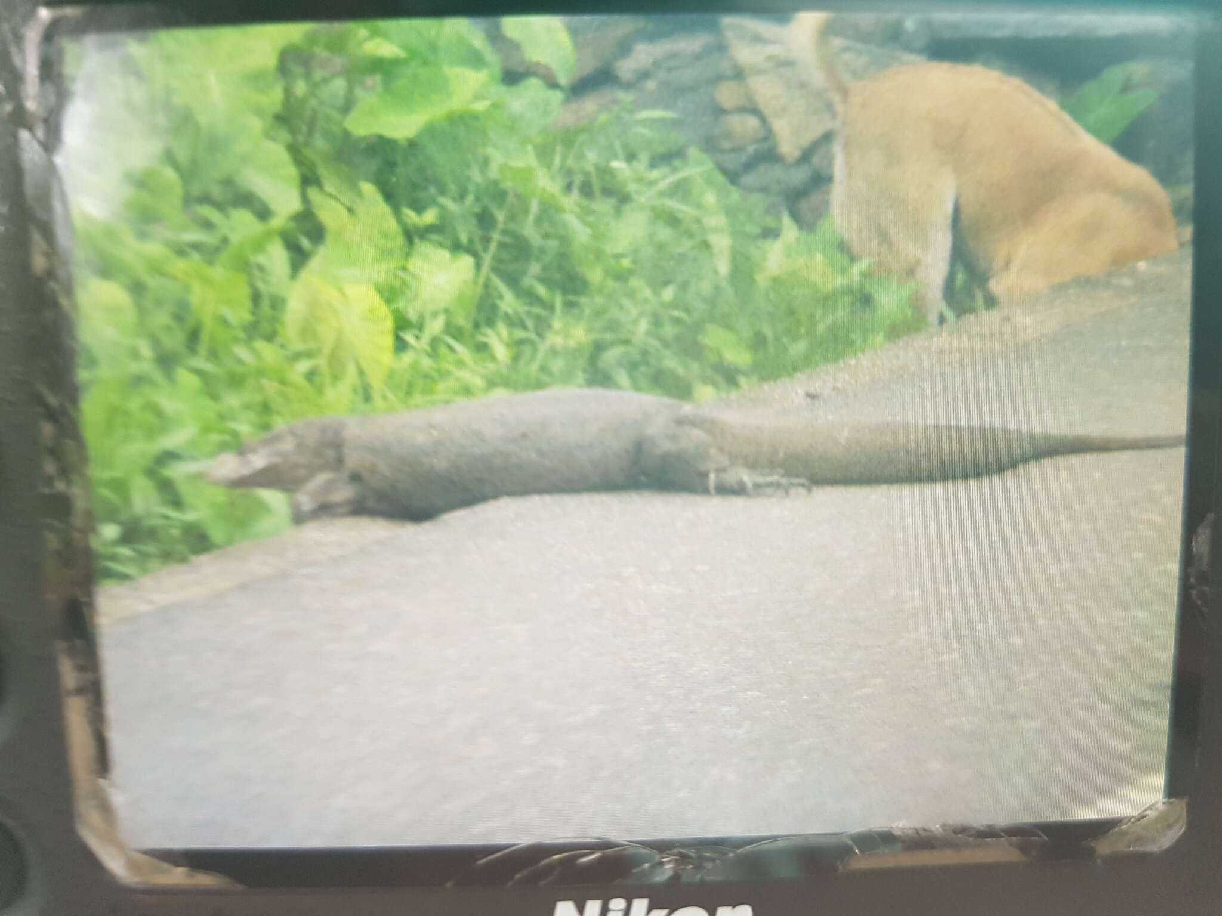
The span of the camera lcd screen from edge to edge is 61mm.
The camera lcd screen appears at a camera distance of 59mm.
